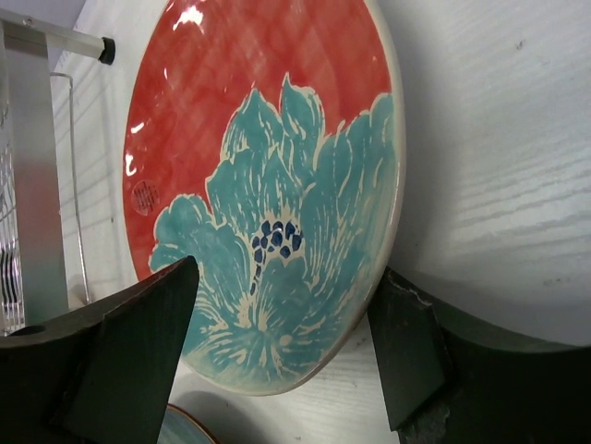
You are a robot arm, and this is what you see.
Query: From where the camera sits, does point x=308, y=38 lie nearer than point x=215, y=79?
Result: yes
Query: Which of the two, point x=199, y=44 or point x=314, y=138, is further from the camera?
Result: point x=199, y=44
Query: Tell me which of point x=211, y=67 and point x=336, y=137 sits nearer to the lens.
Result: point x=336, y=137
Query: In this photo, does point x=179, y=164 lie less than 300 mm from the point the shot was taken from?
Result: yes
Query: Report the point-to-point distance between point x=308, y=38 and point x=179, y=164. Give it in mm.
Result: 120 mm
